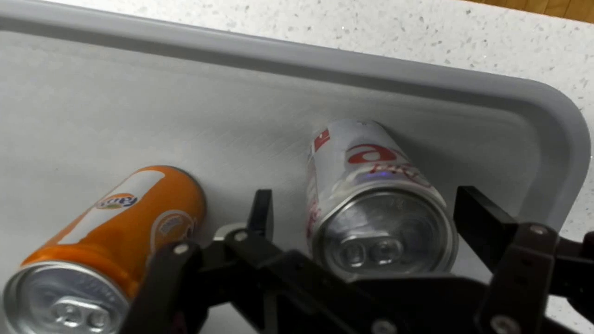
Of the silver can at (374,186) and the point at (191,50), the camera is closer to the silver can at (374,186).
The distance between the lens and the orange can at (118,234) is 15.5 centimeters.
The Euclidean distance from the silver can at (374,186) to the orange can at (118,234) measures 11.8 centimeters.
